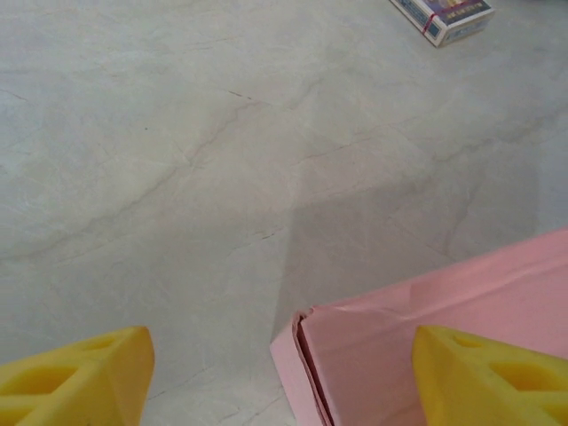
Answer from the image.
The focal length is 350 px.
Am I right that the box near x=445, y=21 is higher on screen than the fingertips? Yes
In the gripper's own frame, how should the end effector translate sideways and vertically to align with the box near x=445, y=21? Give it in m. 0.137 m to the right and 0.090 m up
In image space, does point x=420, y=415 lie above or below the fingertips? Below
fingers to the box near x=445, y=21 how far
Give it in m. Approx. 0.306 m
